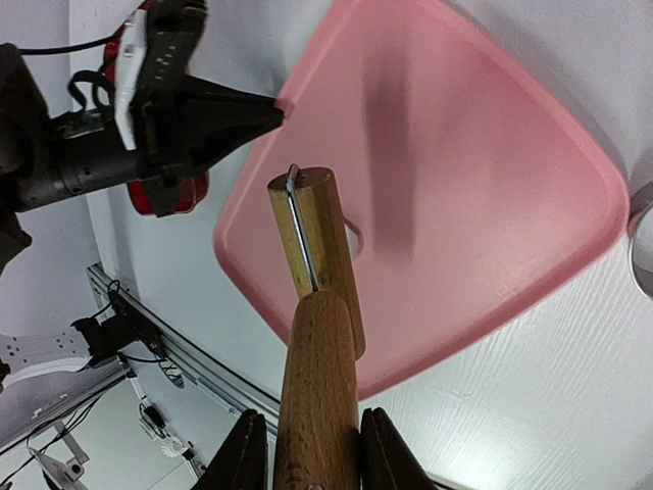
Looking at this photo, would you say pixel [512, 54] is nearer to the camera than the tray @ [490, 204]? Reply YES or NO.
YES

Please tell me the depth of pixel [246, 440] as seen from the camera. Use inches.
3 in

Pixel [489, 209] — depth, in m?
0.19 m

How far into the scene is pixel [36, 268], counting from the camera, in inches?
22 in

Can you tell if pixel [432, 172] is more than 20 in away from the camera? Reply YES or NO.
NO

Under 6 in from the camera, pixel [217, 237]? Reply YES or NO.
NO

